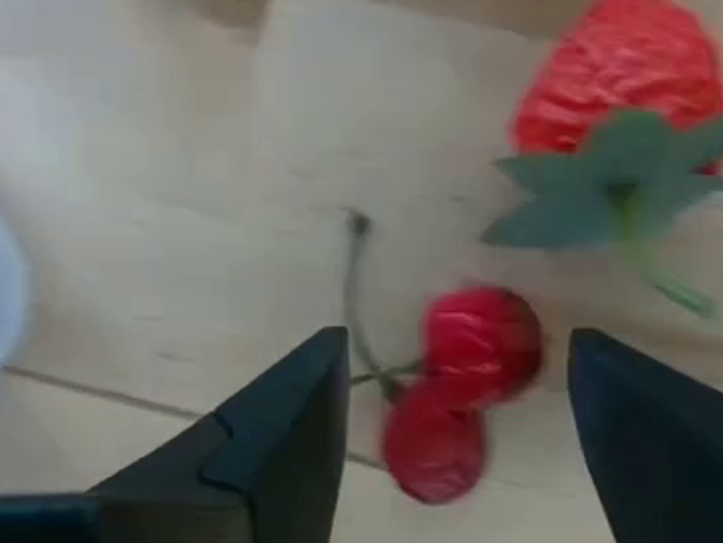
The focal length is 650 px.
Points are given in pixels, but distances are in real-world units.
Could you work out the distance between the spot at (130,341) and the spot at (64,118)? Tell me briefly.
Approximately 45 millimetres.

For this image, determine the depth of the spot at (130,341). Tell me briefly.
It's about 134 millimetres away.

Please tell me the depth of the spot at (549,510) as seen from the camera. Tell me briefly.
Close to 127 millimetres.

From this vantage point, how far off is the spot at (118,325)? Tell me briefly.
Somewhere near 133 millimetres.

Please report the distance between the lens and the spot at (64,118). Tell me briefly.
124 millimetres from the camera.

